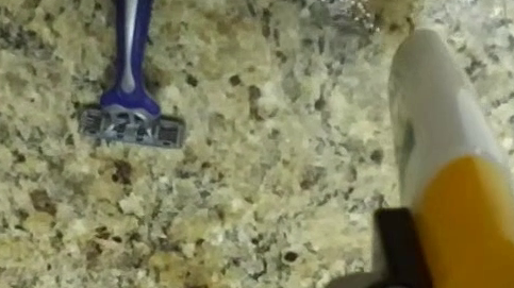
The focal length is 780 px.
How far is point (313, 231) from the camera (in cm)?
32.5
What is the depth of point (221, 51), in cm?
29.1
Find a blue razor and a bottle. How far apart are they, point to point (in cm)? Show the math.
Blue razor: at (123, 119), depth ~ 29.1 cm
Bottle: at (450, 162), depth ~ 16.4 cm
Gap across the image ~ 10.4 cm
Depth gap = 29.1 - 16.4 = 12.7 cm
Straight-line distance = sqrt(gap across the image**2 + depth gap**2) = sqrt(10.4**2 + 12.7**2) = 16.4 cm
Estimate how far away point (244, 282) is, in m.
0.337
